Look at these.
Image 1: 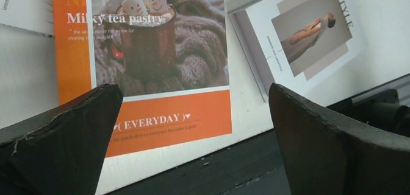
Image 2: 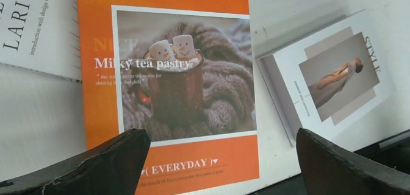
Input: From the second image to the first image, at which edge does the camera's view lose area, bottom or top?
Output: top
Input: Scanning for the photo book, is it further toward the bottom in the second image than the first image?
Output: yes
